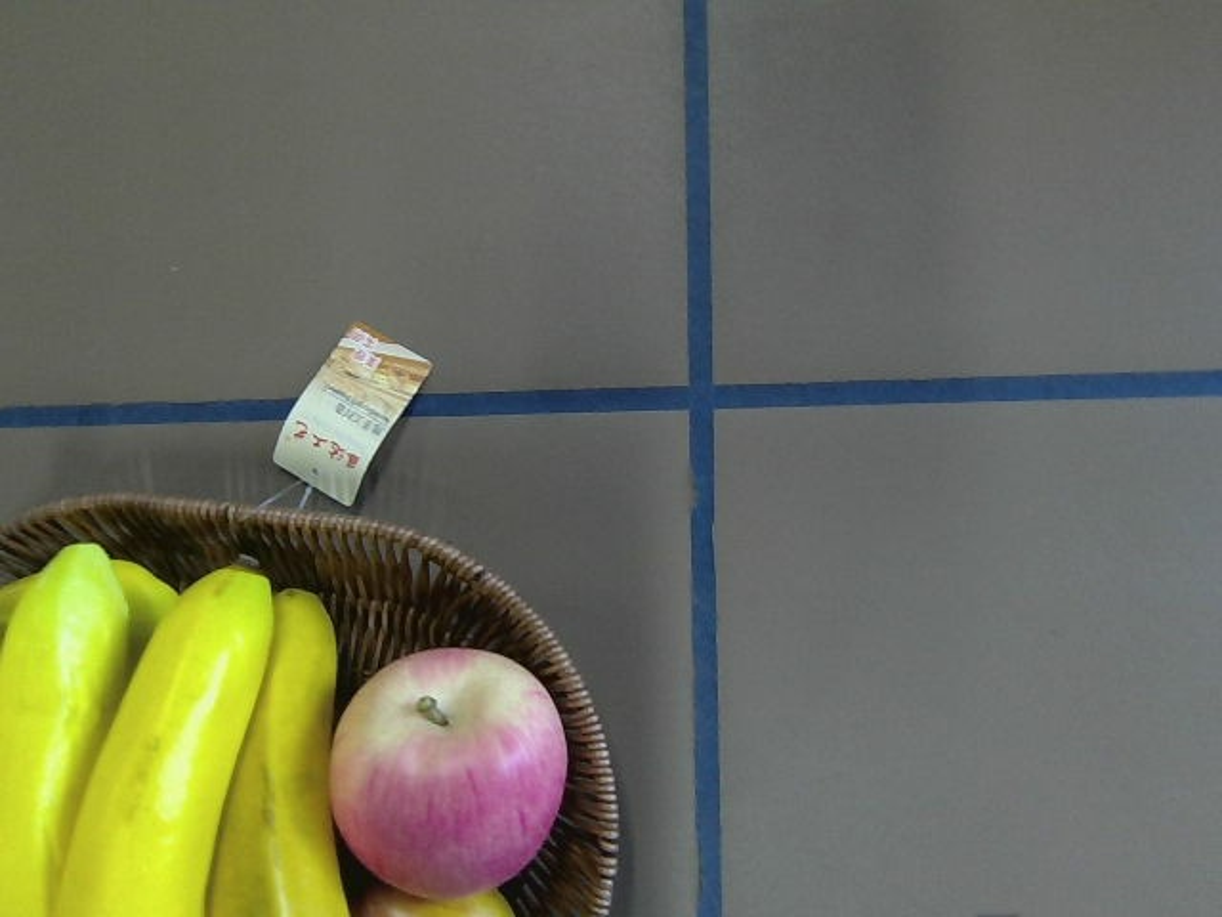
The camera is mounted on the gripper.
- the paper tag width (real): 0.041 m
- physical length of the paper tag: 0.072 m
- sensor-to-paper tag distance: 0.382 m
- the banana at 159,782 distance to camera: 0.273 m
- the apple at 447,746 depth (from camera): 0.291 m
